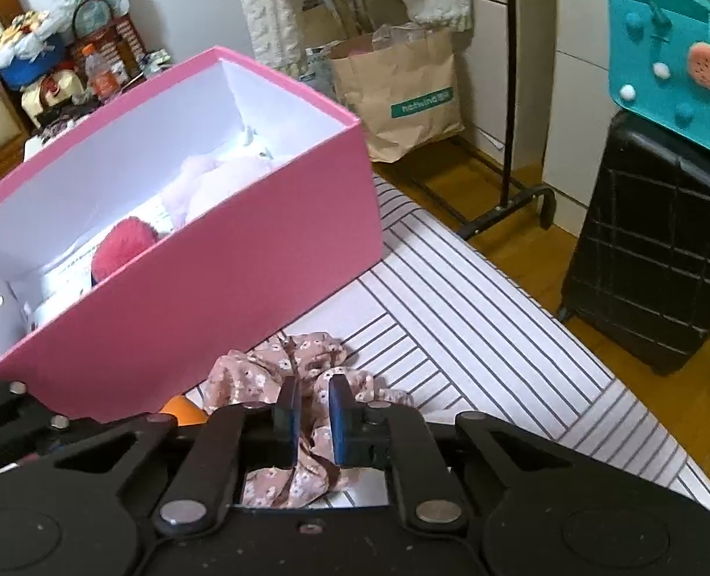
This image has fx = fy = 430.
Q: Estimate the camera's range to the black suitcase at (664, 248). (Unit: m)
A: 0.606m
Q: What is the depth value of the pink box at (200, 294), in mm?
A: 211mm
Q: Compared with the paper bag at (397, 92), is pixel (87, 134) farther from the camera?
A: nope
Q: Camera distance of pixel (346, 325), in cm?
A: 27.0cm
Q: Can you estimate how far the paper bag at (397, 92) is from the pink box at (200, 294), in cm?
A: 95.0cm
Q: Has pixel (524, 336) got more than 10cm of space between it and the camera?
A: yep
